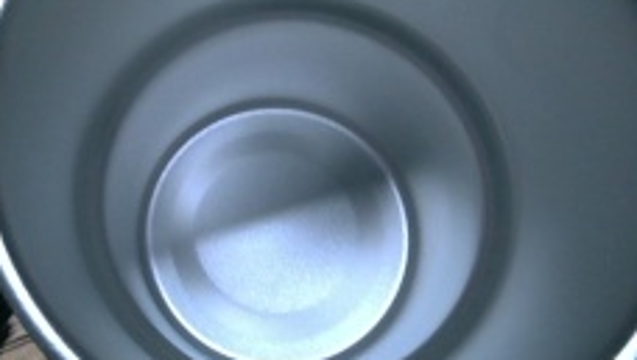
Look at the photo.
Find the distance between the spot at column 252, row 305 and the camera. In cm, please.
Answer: 13.4
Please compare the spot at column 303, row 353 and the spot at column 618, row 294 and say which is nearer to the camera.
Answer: spot at column 618, row 294
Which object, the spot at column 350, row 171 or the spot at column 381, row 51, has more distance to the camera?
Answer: spot at column 350, row 171
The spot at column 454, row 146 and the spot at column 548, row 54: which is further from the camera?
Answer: spot at column 454, row 146
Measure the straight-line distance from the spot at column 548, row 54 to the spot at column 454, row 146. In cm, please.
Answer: 3.0
